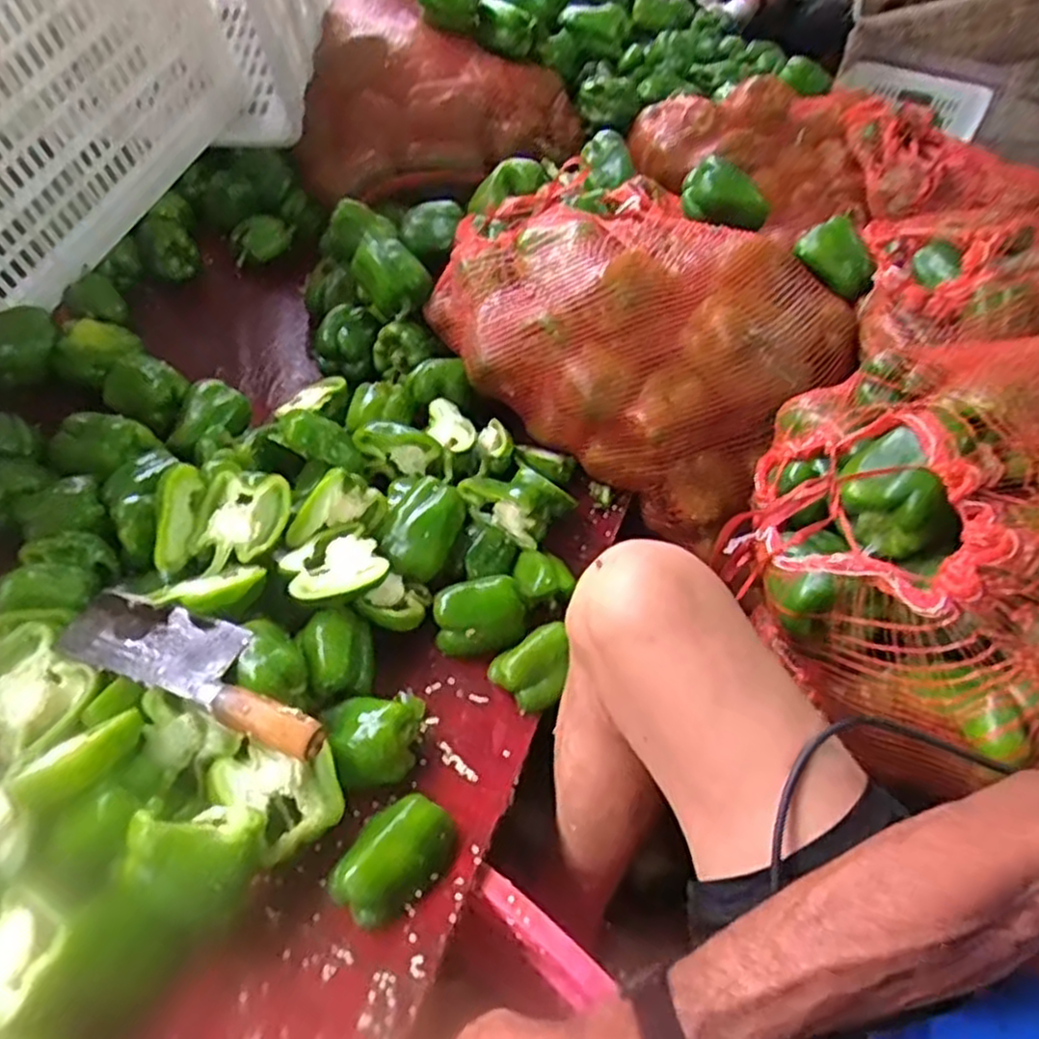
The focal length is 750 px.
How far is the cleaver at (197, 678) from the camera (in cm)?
54.0
